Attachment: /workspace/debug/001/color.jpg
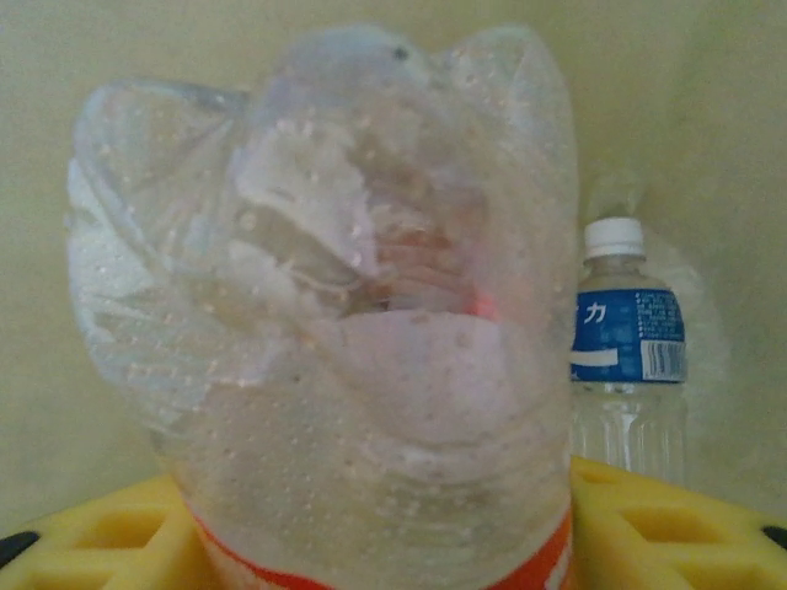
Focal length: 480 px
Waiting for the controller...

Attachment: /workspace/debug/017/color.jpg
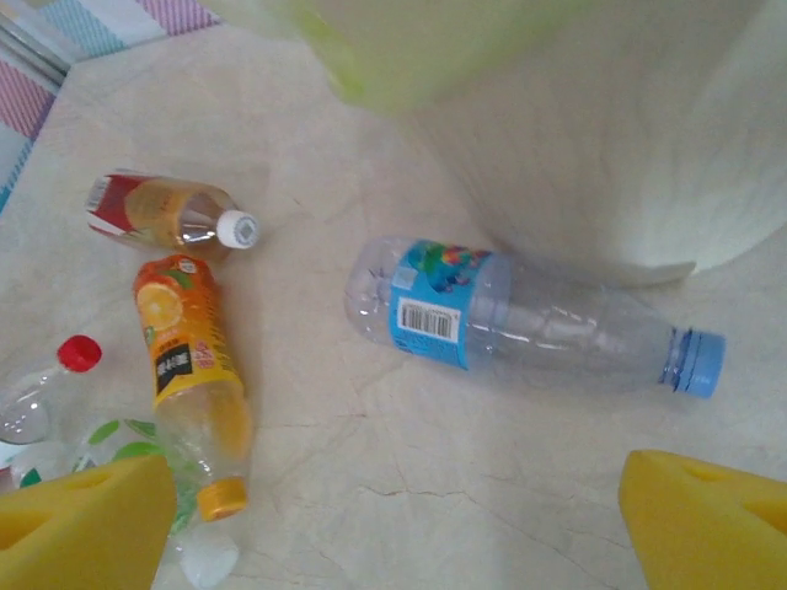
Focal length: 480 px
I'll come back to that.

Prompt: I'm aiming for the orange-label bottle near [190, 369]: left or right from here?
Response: Looks like left.

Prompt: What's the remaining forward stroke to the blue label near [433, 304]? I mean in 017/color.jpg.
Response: I'd say 0.162 m.

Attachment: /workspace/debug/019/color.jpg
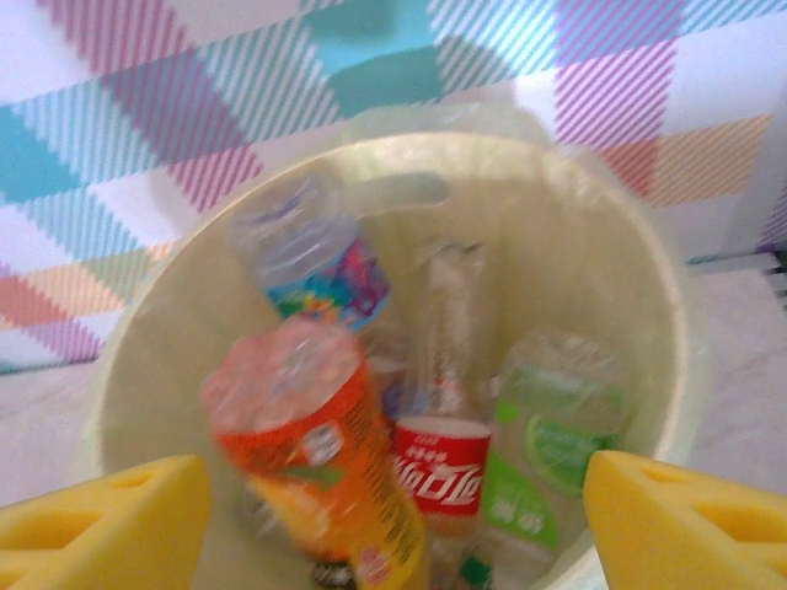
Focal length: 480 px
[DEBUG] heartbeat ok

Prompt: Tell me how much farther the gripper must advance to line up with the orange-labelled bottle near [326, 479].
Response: About 0.058 m.

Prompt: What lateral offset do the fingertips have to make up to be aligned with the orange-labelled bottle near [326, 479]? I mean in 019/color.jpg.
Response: Looks like 0.024 m to the left.

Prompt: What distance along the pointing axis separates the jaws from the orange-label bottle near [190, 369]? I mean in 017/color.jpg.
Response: 0.211 m more.

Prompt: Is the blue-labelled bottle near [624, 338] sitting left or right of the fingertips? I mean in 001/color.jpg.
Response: Hmm, right.

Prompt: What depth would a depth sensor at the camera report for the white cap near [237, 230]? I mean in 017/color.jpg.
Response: 0.387 m, roughly.

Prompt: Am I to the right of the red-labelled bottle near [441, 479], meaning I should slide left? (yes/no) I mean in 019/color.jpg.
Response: No

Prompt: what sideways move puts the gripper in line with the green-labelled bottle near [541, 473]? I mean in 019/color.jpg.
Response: Roughly 0.071 m to the right.

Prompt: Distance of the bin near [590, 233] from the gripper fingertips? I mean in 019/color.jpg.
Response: Distance is 0.190 m.

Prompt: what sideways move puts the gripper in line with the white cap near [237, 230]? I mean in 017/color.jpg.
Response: Should be 0.123 m to the left.

